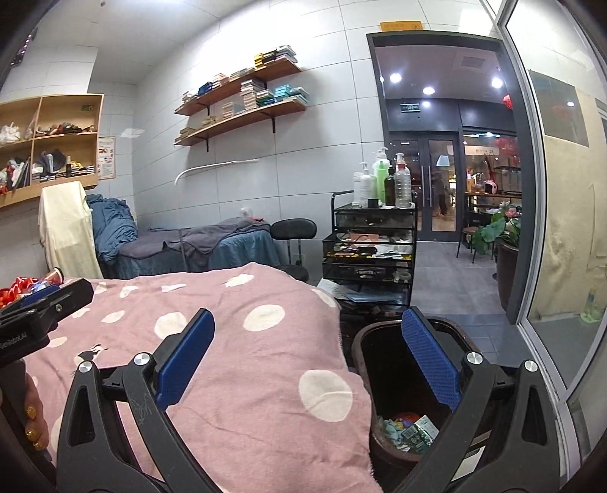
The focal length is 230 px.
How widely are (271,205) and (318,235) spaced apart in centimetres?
40.9

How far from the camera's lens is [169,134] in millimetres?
1944

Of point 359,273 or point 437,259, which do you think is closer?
point 359,273

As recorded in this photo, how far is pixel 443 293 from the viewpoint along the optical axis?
200.1 cm

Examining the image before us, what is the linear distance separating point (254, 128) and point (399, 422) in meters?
1.814

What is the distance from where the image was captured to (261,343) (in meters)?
0.298

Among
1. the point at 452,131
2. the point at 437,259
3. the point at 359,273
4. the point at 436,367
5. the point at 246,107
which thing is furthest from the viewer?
the point at 452,131

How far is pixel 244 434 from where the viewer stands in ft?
0.481

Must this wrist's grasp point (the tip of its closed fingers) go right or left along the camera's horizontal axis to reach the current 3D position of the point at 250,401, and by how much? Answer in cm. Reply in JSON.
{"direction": "left", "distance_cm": 5.7}

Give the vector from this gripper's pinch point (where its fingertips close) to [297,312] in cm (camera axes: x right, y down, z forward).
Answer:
(-1.9, 7.6, 25.1)

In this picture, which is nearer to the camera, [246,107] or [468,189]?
[246,107]

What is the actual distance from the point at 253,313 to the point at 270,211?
4.382 ft

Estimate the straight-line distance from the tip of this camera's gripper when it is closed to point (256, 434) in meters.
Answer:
0.137

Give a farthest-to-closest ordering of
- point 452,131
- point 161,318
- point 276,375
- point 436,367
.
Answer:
point 452,131
point 161,318
point 276,375
point 436,367

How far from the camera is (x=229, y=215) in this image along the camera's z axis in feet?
5.963

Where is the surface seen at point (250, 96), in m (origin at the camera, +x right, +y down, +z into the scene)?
(-0.384, -1.005, 1.313)

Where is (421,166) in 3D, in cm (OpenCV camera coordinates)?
(212.1, -147.3, 381.2)

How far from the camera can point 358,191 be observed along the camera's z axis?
1.064 m

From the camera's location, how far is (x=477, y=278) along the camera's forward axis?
220.2cm

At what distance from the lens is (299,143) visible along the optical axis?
4.733 feet

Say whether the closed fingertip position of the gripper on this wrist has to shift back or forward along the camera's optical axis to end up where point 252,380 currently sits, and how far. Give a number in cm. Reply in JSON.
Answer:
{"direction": "forward", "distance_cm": 8.9}

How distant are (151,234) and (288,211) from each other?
4.533ft

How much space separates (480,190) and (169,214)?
4794 mm

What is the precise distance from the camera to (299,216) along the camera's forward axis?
61.62 inches

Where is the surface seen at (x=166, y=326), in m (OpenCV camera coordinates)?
(-0.269, 0.155, 0.367)

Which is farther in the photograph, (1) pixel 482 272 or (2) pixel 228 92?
(1) pixel 482 272

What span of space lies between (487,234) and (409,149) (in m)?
2.853
